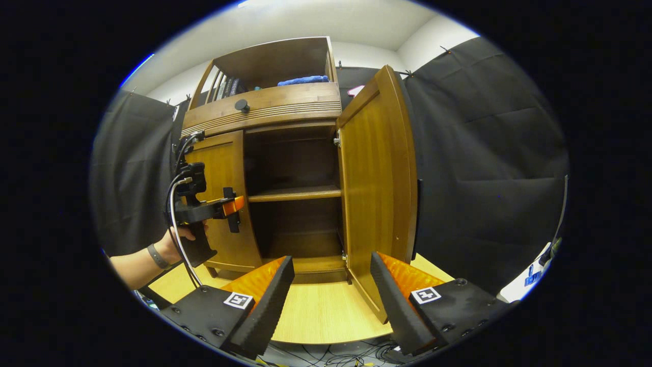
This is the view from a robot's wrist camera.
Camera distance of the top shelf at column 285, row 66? 0.595 m
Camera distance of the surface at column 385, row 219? 0.217 m
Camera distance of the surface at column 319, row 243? 0.672 m
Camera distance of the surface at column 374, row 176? 0.247 m
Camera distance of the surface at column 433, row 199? 0.921 m
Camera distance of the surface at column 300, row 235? 0.783 m
